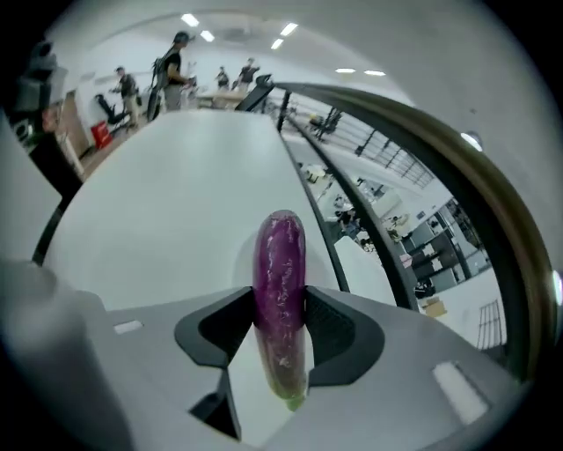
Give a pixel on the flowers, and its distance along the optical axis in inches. I can't find the flowers in this picture.
Camera-to-eggplant range? In inches, please. Answer in a sentence. I'd say 3.5 inches.
